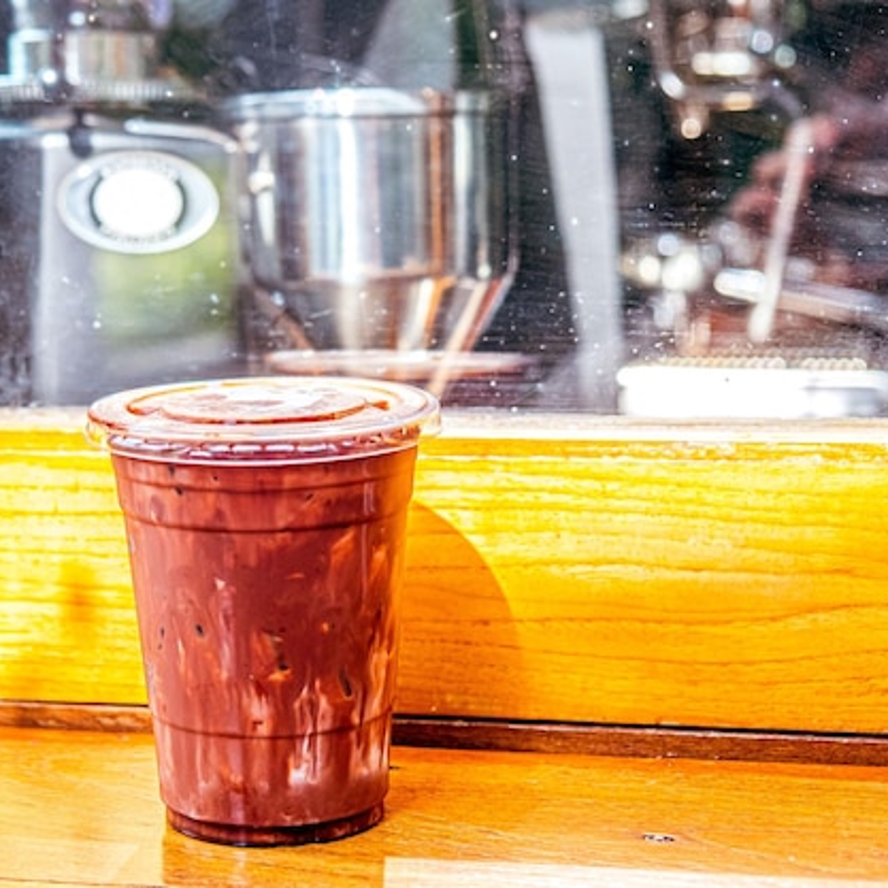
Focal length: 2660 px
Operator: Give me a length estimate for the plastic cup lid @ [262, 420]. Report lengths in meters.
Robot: 0.099 m
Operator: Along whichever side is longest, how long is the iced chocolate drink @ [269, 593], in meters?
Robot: 0.132 m
